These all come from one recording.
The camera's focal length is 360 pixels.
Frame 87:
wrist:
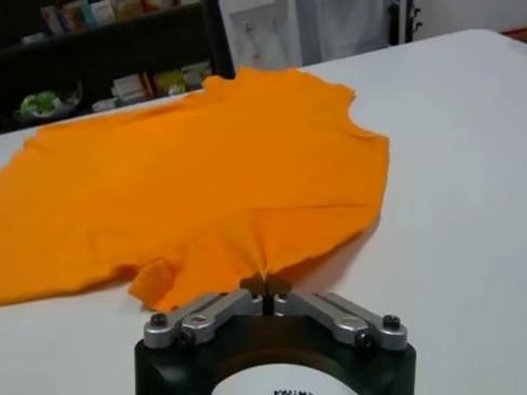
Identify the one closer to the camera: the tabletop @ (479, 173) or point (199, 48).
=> tabletop @ (479, 173)
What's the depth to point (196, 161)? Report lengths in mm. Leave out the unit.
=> 433
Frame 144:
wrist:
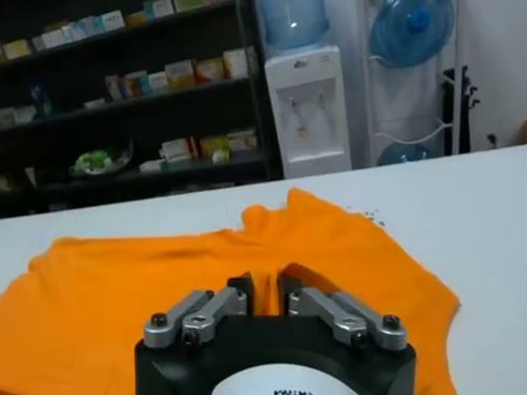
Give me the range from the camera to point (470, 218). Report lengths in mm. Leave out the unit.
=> 418
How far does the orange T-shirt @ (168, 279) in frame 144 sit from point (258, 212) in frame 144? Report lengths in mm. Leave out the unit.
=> 151
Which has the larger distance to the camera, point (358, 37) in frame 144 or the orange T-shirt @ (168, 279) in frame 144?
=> point (358, 37) in frame 144
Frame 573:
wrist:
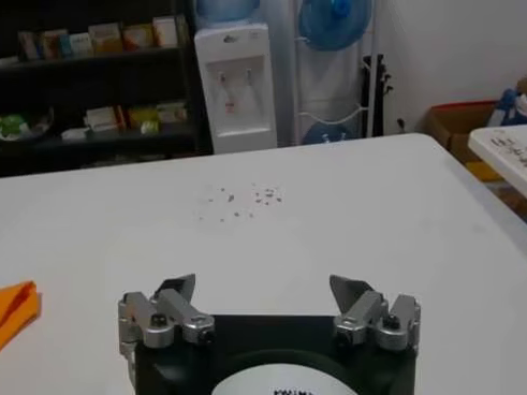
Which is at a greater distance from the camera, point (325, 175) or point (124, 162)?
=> point (124, 162)
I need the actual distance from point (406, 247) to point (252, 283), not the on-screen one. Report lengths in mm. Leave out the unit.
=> 172
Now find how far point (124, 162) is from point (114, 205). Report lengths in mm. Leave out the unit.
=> 1527
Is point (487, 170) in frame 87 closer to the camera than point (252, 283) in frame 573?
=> yep
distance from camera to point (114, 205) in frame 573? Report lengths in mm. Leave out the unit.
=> 528
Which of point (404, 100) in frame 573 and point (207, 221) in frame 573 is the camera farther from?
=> point (404, 100) in frame 573
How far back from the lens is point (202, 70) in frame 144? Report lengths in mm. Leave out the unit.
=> 1711
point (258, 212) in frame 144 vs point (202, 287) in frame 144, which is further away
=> point (258, 212) in frame 144
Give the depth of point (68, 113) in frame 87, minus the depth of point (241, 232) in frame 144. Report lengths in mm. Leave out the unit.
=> 1338
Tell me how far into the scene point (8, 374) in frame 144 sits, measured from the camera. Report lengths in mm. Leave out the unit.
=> 335
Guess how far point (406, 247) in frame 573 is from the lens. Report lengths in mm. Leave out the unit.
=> 394
